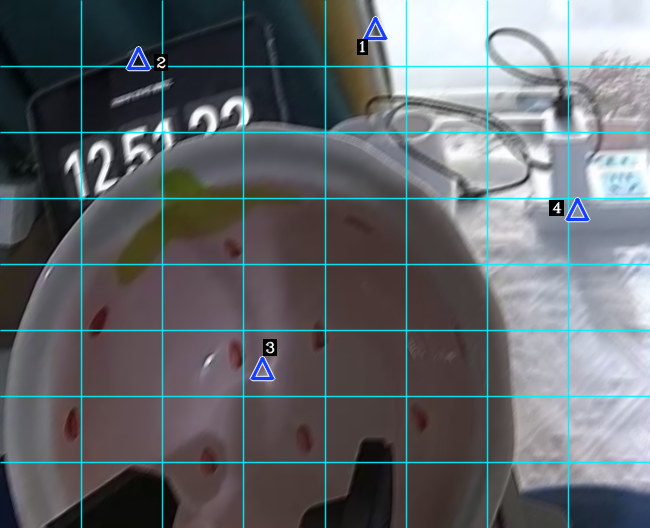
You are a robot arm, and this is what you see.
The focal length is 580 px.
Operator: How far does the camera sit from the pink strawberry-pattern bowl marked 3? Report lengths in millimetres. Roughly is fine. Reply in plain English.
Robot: About 161 mm.
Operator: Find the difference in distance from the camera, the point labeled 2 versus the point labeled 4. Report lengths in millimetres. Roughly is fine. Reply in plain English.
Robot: Roughly 90 mm farther from the camera.
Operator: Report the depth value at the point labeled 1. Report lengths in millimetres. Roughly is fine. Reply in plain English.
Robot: I'd say 463 mm.
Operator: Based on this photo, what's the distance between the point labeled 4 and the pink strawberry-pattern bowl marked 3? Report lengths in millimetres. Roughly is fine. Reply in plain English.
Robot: Around 310 mm.
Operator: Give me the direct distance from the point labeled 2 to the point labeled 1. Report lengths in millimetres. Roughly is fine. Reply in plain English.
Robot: It's about 211 mm.
